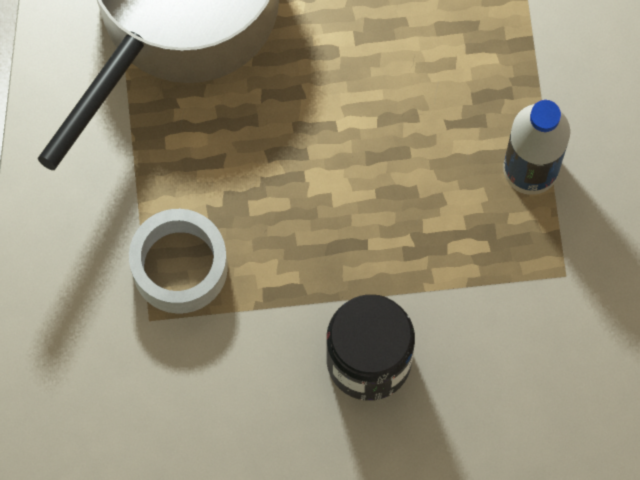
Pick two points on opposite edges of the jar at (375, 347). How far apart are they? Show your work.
Actual size: about 8.8 cm
Opposite edges: (326, 347), (413, 347)
Size in pixels = 413 - 326 = 87 px
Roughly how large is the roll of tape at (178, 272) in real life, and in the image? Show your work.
Actual size: about 10.7 cm
Opposite edges: (178, 209), (178, 312)
Size in pixels = 312 - 209 = 103 px
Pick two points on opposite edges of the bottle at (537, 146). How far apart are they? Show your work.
Actual size: about 5.8 cm
Opposite edges: (509, 139), (564, 154)
Size in pixels = sqrt((564 - 509)^2 + (154 - 139)^2) = 57 px
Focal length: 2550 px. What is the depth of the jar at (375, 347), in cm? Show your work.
Depth = focal length * actual size / size in pixels = 2550 * 8.8 / 87 = 257.9 cm
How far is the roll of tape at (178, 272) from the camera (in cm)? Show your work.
Depth = focal length * actual size / size in pixels = 2550 * 10.7 / 103 = 264.9 cm
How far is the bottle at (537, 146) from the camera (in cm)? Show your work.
Depth = focal length * actual size / size in pixels = 2550 * 5.8 / 57 = 259.5 cm
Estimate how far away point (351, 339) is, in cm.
254.6
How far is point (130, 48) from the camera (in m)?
2.630
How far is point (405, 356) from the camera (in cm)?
254.3
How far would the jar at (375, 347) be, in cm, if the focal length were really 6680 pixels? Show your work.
Depth = focal length * actual size / size in pixels = 6680 * 8.8 / 87 = 675.7 cm
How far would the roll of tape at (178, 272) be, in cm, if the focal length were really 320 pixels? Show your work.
Depth = focal length * actual size / size in pixels = 320 * 10.7 / 103 = 33.2 cm
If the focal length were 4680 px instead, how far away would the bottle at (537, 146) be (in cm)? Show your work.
Depth = focal length * actual size / size in pixels = 4680 * 5.8 / 57 = 476.2 cm
